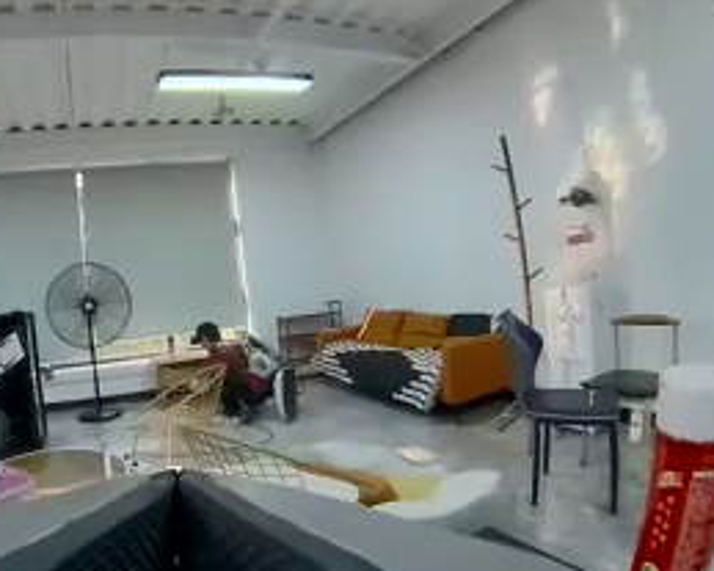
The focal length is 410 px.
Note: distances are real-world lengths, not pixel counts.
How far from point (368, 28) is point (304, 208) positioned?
2191 millimetres

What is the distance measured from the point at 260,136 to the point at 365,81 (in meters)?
1.38

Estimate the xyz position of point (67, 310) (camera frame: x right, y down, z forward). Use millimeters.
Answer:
(-2478, 244, 3026)

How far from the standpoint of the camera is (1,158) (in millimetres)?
2957

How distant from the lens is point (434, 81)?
347.5 centimetres

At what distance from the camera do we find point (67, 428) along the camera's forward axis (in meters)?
2.71

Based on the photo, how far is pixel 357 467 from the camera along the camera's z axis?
1.86 metres

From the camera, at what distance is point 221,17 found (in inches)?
94.99

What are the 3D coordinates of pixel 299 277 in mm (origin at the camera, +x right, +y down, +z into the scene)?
(-632, -92, 4715)

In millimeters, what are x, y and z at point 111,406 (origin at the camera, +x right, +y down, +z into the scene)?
(-2159, 1170, 3277)

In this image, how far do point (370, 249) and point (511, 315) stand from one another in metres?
2.43

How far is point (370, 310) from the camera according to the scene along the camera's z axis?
445.6 cm

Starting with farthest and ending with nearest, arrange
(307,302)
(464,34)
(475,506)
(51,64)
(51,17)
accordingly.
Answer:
(307,302), (464,34), (51,64), (51,17), (475,506)

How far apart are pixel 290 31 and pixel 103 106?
1.92 m

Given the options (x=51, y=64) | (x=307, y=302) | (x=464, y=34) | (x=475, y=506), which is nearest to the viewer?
(x=475, y=506)

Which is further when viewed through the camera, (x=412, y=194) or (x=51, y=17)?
(x=412, y=194)

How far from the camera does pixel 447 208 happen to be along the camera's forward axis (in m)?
3.57

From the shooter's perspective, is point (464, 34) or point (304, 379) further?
point (304, 379)

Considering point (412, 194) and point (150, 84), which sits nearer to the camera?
point (150, 84)

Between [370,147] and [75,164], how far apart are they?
3027 millimetres

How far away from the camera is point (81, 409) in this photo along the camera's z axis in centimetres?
315.8

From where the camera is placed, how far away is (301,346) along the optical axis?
4.50 m

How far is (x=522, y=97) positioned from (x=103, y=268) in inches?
142.77
